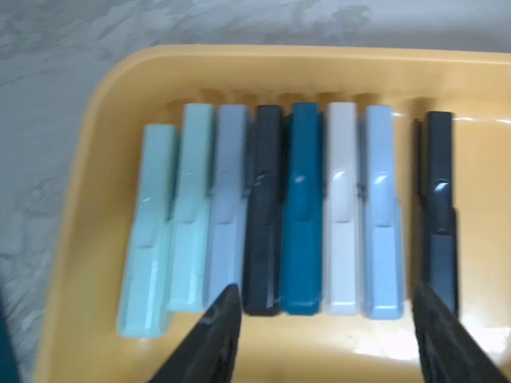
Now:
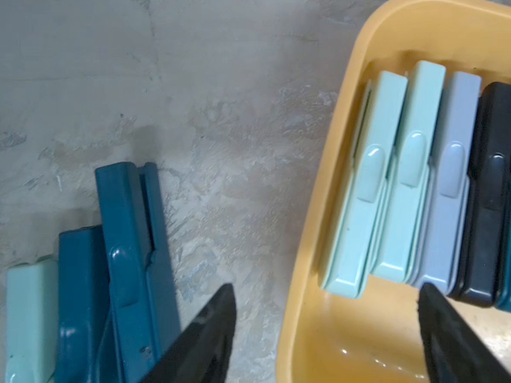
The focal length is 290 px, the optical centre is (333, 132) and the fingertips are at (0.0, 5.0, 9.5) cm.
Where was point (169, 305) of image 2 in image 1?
out of view
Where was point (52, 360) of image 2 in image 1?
out of view
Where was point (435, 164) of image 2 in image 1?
[212, 196]
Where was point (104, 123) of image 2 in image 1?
out of view
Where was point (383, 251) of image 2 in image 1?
[171, 288]
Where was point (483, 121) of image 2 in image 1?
[253, 145]
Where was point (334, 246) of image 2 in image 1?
[123, 296]
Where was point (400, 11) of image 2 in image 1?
[126, 75]
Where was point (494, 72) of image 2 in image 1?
[270, 92]
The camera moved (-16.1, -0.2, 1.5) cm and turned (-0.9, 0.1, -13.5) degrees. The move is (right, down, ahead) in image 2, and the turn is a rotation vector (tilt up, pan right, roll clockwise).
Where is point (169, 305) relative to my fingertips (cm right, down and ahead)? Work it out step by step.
In image 1: out of view, so can't triangulate
Estimated depth ≈ 19.5 cm
Right of the camera ≈ -11.0 cm
Down from the camera ≈ 10.9 cm
From the fingertips = (right, down, depth) − fingertips = (-11.0, 10.9, 19.5) − (0.0, 5.0, 9.5) = (-11.0, 5.9, 10.0) cm
Would closing now pinch that exact spot? no
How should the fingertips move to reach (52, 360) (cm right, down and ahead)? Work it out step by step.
In image 1: out of view, so can't triangulate
Estimated depth ≈ 17.3 cm
Right of the camera ≈ -16.8 cm
Down from the camera ≈ 12.8 cm
From the fingertips = (right, down, depth) − fingertips = (-16.8, 12.8, 17.3) − (0.0, 5.0, 9.5) = (-16.8, 7.8, 7.8) cm
Would closing now pinch that exact spot? no
